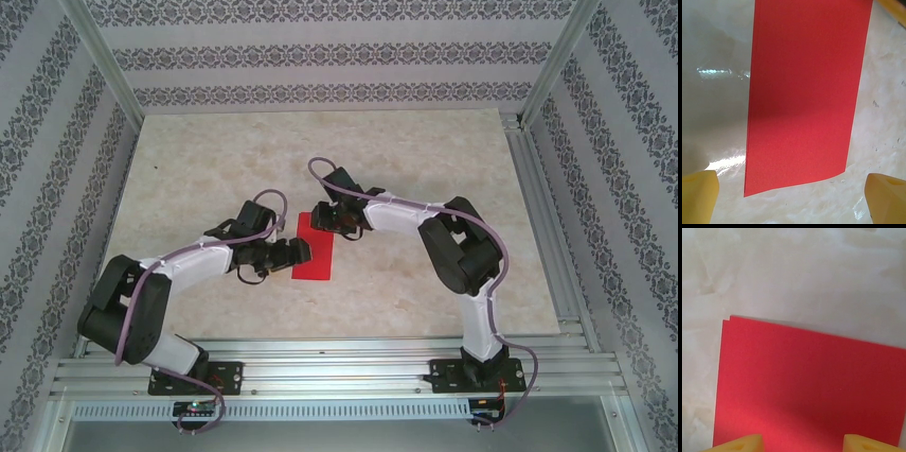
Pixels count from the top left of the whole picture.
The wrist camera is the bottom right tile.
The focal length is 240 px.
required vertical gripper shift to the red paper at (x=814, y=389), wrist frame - up 1.1 cm
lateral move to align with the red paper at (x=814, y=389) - right 0.5 cm
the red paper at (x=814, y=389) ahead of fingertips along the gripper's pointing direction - 2.2 cm
